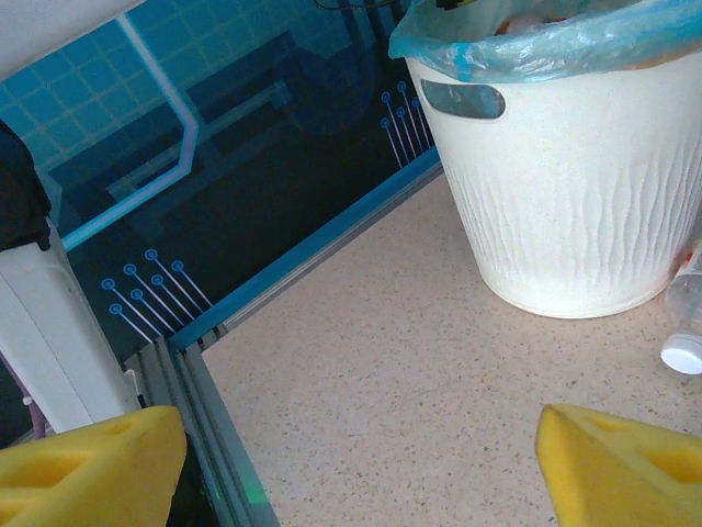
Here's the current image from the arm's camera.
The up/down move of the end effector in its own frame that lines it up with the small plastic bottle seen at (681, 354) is 0.14 metres down.
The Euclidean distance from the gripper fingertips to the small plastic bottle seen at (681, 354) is 0.37 metres.
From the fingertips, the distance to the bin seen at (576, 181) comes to 0.30 metres.
